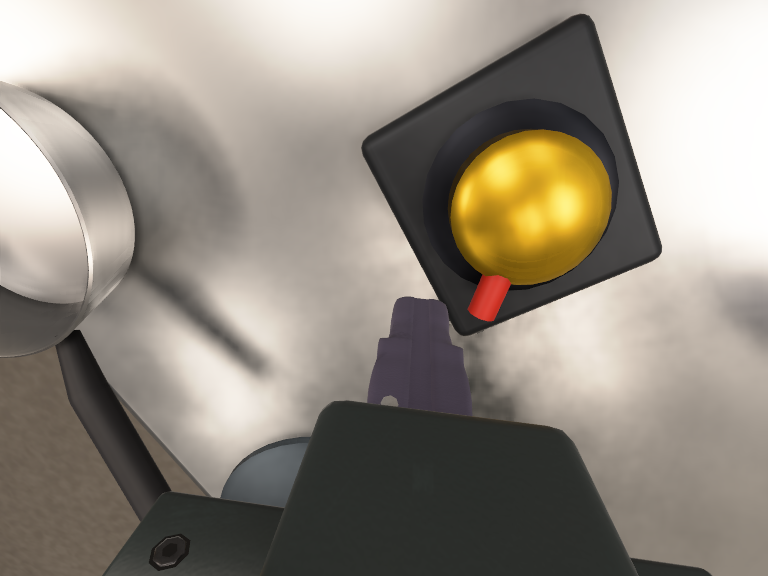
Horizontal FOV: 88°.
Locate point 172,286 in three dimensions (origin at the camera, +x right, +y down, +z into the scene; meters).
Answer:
(-0.150, -0.001, 0.280)

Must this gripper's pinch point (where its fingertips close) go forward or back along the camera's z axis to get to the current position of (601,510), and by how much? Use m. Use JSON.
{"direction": "back", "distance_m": 0.130}

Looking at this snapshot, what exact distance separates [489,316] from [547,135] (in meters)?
0.092

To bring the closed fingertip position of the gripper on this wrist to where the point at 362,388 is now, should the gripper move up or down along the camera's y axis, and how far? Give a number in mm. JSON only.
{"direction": "down", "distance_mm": 64}

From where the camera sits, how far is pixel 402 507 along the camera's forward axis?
0.036 meters

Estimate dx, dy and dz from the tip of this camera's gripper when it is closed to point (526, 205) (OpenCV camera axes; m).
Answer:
(0.052, -0.050, 0.017)

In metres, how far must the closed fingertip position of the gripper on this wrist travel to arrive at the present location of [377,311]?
0.108

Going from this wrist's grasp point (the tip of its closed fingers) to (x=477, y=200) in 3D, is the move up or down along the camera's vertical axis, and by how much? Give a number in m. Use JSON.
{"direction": "up", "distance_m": 0.053}

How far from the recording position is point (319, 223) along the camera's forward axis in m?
0.253

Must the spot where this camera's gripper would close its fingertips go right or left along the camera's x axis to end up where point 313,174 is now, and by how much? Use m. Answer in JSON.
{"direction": "left", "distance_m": 0.058}

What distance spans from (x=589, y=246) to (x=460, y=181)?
0.071 m

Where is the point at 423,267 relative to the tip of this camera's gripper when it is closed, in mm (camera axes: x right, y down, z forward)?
(9, -24, 75)

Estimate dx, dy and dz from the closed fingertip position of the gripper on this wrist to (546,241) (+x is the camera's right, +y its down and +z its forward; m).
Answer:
(0.064, -0.034, 0.023)

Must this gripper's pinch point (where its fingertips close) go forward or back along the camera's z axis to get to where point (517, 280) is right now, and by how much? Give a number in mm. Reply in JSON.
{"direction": "forward", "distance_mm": 36}

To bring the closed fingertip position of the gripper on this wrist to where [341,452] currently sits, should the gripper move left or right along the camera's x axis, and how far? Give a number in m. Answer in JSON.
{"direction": "left", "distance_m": 0.019}

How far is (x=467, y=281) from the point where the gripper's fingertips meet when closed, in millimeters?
82

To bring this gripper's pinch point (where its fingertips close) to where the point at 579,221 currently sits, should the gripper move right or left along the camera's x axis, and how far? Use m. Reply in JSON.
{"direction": "right", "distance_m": 0.077}

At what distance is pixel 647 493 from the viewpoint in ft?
1.032

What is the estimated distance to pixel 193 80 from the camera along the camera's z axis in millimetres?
227

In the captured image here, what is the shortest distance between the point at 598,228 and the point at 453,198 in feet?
0.230
